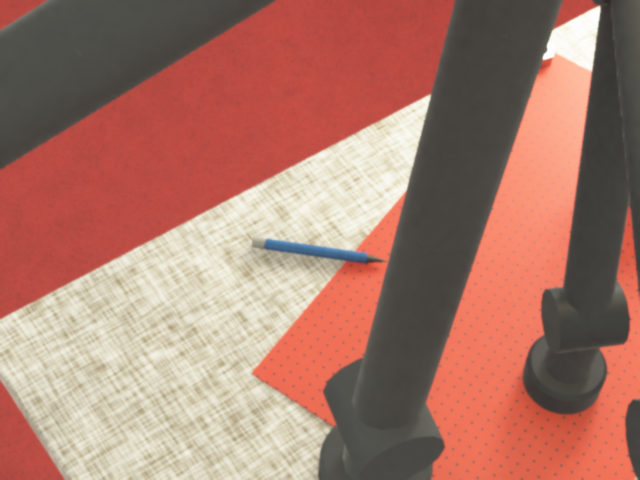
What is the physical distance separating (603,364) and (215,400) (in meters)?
0.373

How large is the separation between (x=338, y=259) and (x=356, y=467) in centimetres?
30.9

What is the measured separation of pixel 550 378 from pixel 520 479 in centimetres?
10.0

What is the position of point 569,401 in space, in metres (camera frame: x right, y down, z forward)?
(0.235, 0.152, 1.353)

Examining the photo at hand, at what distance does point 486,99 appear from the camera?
0.865m

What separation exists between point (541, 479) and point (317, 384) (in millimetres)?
230

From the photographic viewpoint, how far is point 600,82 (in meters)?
1.127

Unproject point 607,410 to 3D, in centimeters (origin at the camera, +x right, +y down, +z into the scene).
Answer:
(27.7, 16.4, 138.4)

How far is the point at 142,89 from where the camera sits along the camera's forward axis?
9.253ft

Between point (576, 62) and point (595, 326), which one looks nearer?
point (595, 326)

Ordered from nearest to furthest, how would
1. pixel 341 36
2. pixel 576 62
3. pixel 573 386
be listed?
pixel 573 386, pixel 576 62, pixel 341 36

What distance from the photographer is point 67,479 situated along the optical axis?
1.336 meters

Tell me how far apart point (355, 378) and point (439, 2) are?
1.882m

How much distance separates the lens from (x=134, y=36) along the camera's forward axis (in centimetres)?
70.7

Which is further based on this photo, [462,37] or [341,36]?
[341,36]

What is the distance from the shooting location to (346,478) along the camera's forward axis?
4.245ft

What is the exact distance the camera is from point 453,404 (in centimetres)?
138.1

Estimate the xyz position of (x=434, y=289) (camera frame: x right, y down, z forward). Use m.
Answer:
(0.082, 0.035, 1.028)

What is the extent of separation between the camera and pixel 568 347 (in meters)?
1.283

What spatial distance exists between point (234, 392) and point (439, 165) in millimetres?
521

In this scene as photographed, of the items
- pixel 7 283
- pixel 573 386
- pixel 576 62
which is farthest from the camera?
pixel 7 283

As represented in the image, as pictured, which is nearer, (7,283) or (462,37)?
(462,37)

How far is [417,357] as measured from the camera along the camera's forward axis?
43.39 inches
